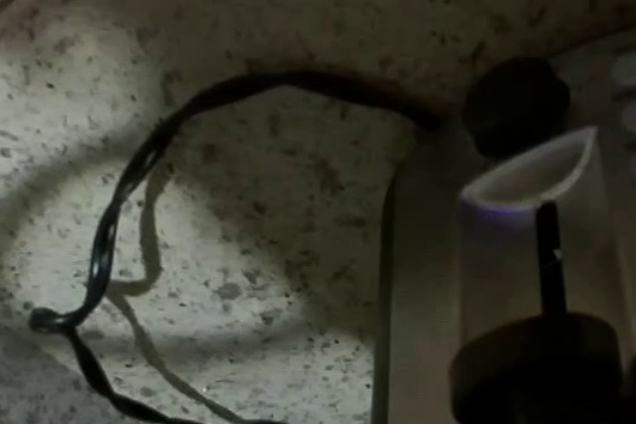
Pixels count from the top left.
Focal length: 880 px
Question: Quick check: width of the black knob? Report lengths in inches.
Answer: 1.1

